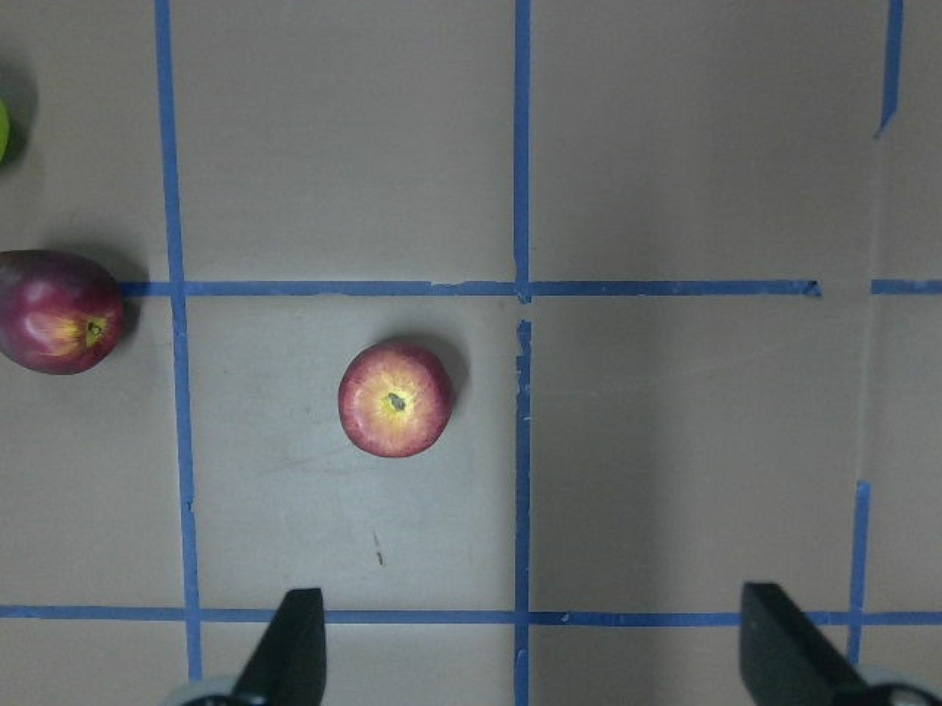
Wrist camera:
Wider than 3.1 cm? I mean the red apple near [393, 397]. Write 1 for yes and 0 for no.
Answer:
1
